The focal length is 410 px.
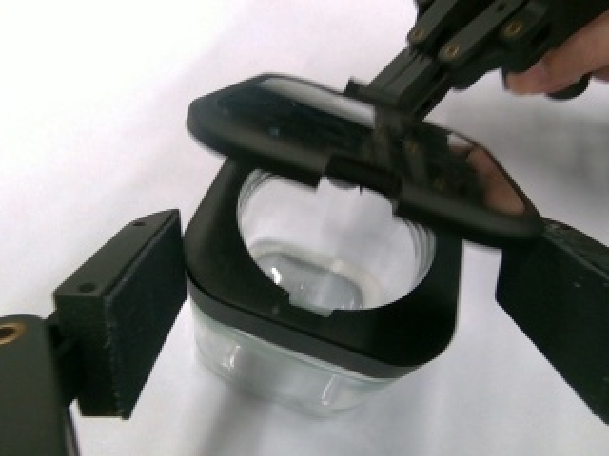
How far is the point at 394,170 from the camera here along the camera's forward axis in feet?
0.316

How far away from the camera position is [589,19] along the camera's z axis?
160 mm

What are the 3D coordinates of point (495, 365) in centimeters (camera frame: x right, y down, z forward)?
(8.7, 6.3, 18.7)

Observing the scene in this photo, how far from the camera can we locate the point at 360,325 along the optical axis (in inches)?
3.92

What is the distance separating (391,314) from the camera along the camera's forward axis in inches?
4.04

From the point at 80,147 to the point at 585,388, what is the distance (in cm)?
23.4

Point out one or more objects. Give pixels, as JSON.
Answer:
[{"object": "clear jar", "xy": [316, 361]}]

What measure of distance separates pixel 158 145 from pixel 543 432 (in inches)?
9.07

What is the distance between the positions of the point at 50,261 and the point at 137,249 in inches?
5.13

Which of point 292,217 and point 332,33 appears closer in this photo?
point 292,217

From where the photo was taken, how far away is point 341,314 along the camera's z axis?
100 millimetres

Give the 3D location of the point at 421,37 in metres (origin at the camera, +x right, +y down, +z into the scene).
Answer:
(0.049, -0.080, 0.173)

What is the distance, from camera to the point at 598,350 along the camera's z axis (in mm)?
73

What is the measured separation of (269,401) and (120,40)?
24.8cm

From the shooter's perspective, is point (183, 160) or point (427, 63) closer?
point (427, 63)

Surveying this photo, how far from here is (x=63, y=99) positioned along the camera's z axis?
0.771 ft

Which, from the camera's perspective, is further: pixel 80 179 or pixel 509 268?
pixel 80 179

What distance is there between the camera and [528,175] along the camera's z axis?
0.263m
